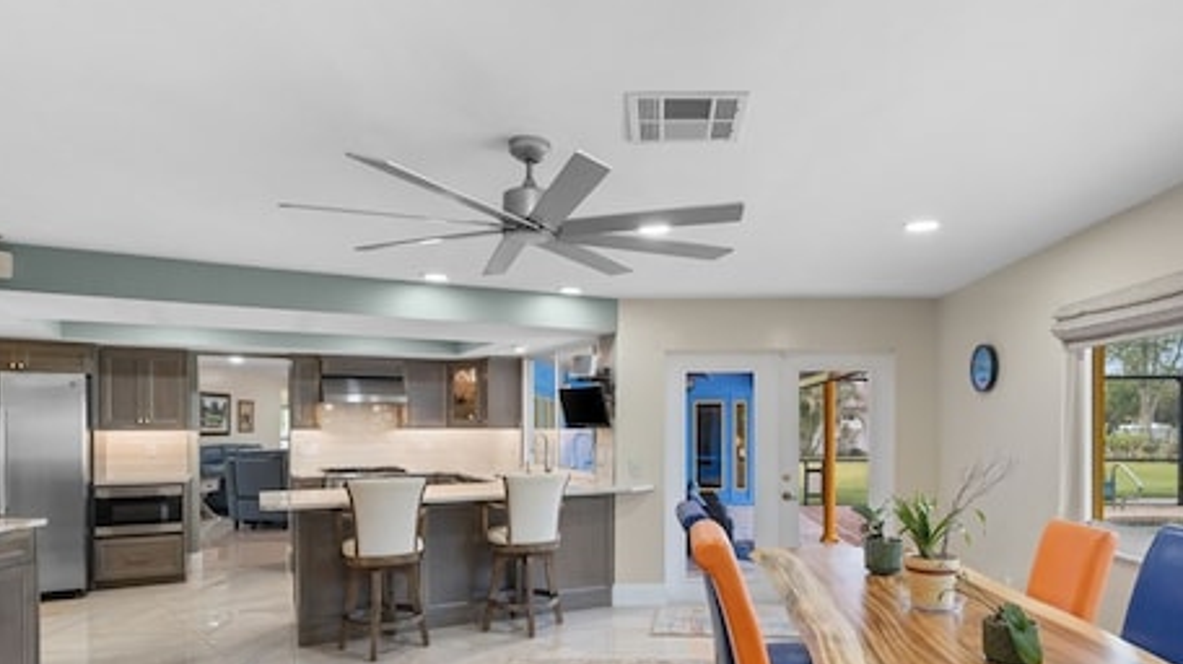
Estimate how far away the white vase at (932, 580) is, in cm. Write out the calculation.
Edge pixels: (932, 557), (932, 612)
Physical size ≈ 18.9 cm
Size in the image = 612 - 557 = 55 px
Focal length ≈ 700 px
Depth = focal length * physical size / size in the image = 700 * 18.9 / 55 = 240.5 cm
